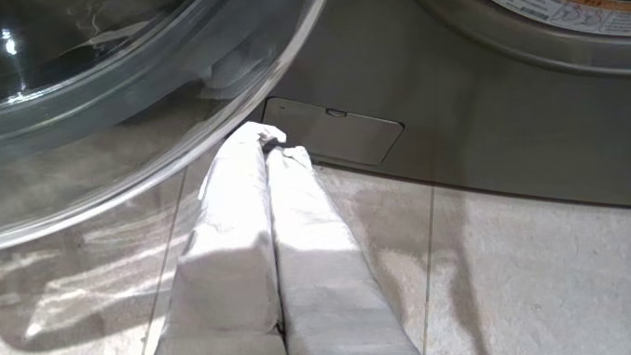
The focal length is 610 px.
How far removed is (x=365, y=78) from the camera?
66.6 centimetres

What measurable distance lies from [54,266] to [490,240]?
0.575 m

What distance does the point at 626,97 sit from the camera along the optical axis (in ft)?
2.190

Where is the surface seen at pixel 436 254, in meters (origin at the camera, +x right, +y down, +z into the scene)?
(0.153, 0.102, 0.839)

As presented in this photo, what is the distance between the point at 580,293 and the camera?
0.854 metres

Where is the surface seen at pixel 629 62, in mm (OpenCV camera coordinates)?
(285, -105, 625)

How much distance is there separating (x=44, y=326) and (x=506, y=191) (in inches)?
24.78

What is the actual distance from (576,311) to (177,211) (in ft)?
1.735

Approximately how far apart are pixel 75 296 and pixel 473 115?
0.516 m

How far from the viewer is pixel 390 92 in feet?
2.250

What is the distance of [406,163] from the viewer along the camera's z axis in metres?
0.820

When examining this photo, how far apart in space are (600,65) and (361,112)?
0.237 metres

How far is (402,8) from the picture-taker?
0.570m

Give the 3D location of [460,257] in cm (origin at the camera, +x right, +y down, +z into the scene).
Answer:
(18.4, 10.6, 84.4)

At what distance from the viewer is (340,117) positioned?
2.422 ft

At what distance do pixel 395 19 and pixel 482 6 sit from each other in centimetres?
8.0

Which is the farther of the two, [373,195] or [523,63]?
[373,195]

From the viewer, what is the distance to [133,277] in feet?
2.458

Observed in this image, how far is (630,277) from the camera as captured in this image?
878mm
